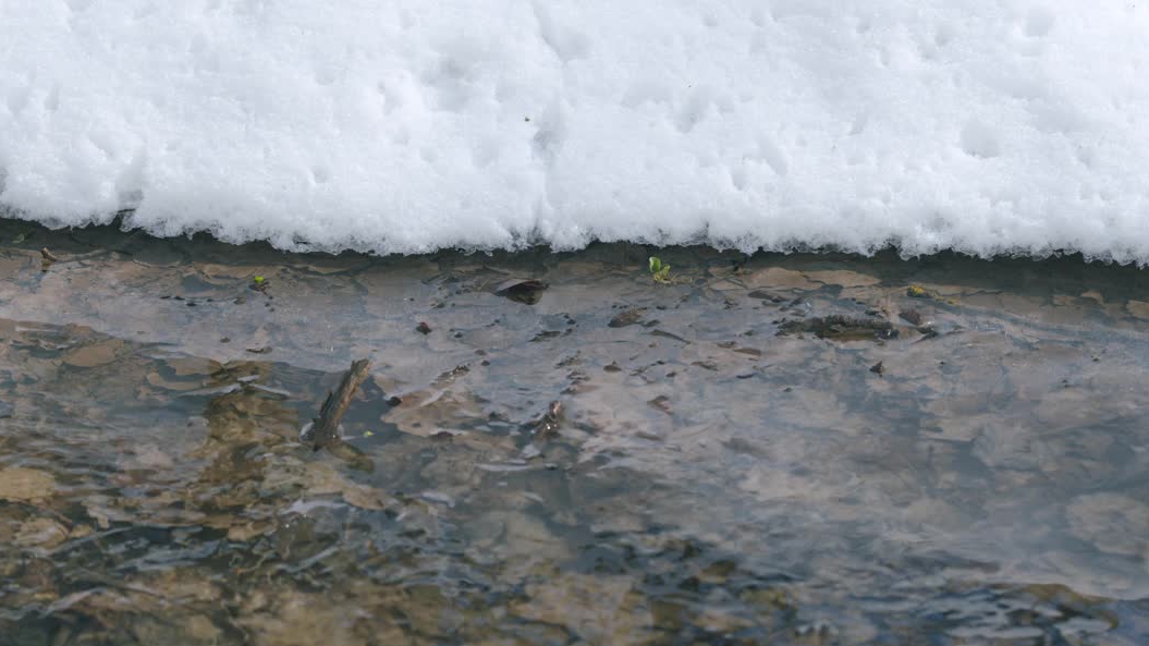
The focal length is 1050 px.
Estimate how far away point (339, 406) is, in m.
3.332
